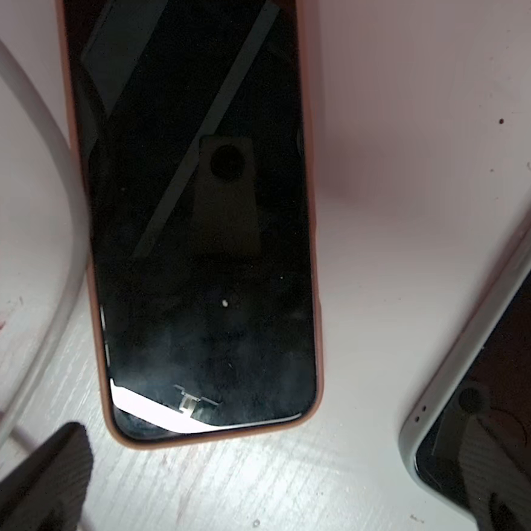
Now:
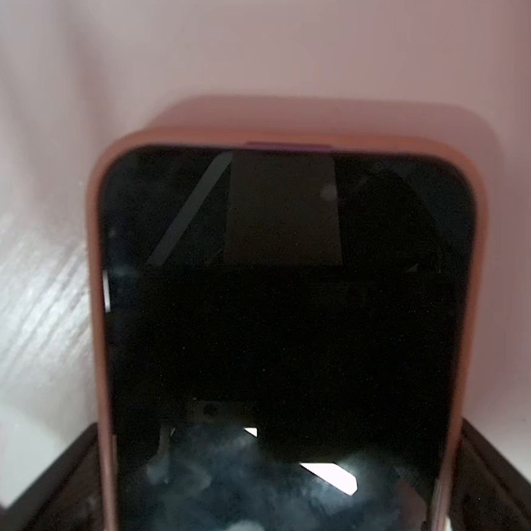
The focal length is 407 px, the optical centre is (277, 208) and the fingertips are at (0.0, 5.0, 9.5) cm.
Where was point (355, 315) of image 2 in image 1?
[233, 64]
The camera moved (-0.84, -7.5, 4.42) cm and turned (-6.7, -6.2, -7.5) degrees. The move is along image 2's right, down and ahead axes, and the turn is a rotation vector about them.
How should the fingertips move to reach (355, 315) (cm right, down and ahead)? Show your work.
Match in image 1: (233, 64)
Lens distortion: small
Without the rotation = (233, 64) rotated by (6.7, 6.2, 7.5) degrees = (299, 7)
Parallax in y = 7 − 315 = -308 px
Pixels from centre = 7 − 208 = -201 px
Depth = (focal length × move down − pixels from centre × move ahead) / parallax = (407 × (-7.5) − (-201) × 4.42) / (-308) = (-3052.5 − (-888.42)) / (-308) = -2164.08 / (-308) = 7.0 cm
Right of the camera = (x − centre x) × depth / focal length = (355 − 277) × 7.0 / 407 = 1.3 cm
Down from the camera = (y − centre y) × depth / focal length = (315 − 208) × 7.0 / 407 = 1.8 cm
Offset = (right, down, depth) − fingertips = (1.3, 1.8, 7.0) − (0.0, 5.0, 9.5) = (1.3, -3.2, -2.5) cm
Between the fingers? no
